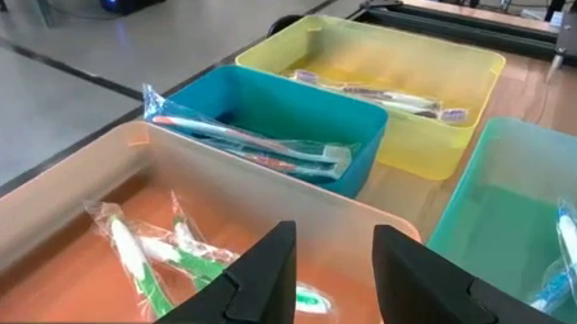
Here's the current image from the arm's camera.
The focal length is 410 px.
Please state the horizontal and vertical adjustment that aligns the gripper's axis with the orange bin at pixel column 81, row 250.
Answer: left 0.181 m and down 0.108 m
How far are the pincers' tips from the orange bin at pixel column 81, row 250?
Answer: 0.280 m
